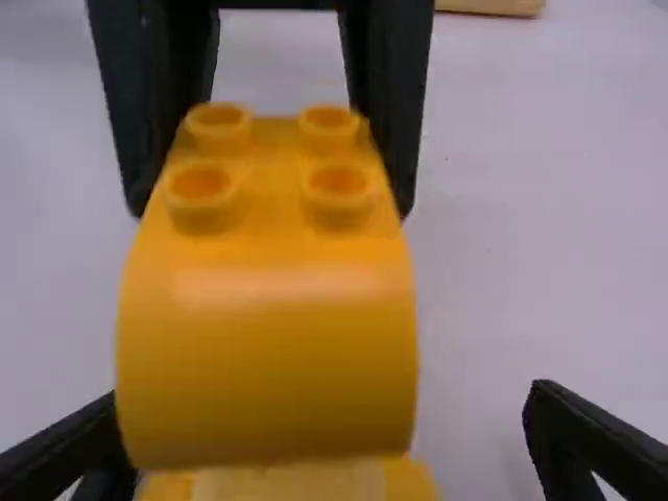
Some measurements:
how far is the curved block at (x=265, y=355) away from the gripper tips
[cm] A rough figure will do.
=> 6 cm.
